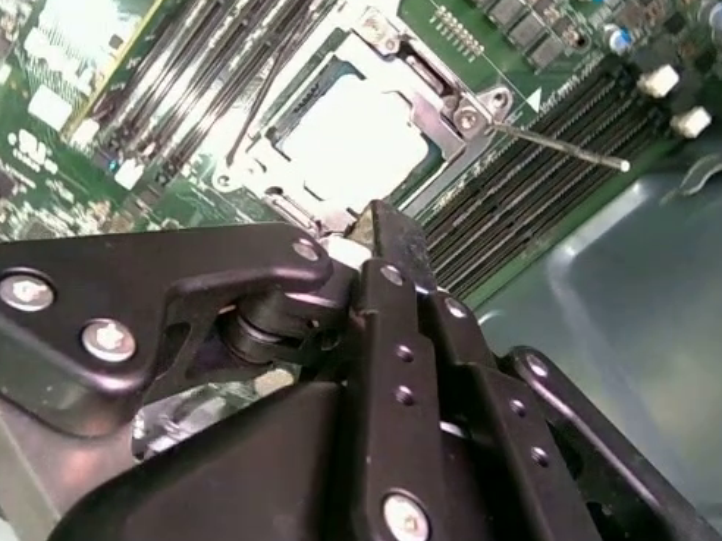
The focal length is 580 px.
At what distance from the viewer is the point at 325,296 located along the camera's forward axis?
0.114 meters

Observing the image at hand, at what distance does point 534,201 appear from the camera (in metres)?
0.233

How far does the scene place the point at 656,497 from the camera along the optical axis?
0.322ft

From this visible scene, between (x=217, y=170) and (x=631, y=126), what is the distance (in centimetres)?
15.8

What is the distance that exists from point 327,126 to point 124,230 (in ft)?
0.331

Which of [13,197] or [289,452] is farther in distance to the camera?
[13,197]

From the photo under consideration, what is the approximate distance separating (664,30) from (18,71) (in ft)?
0.761

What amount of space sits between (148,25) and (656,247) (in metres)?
0.185

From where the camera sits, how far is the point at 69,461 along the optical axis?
67mm

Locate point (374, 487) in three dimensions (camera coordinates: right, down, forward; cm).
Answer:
(0.2, 2.5, 6.7)

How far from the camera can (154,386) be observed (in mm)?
95

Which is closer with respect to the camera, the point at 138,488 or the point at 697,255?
the point at 138,488

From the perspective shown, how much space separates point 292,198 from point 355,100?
4.6cm

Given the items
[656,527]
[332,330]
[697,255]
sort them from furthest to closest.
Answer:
[697,255]
[332,330]
[656,527]

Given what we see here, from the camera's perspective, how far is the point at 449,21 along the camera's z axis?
0.201m

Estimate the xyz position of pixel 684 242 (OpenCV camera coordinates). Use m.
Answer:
(0.109, -0.009, 0.199)

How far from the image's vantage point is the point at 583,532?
77mm

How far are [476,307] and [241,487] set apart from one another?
0.669 ft

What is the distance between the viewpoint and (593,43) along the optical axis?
206 mm

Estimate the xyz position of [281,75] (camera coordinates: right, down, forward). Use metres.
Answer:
(-0.029, -0.070, 0.209)

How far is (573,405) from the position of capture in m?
0.116

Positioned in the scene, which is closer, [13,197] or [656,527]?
[656,527]

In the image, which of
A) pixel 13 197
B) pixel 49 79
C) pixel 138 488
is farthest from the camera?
pixel 13 197
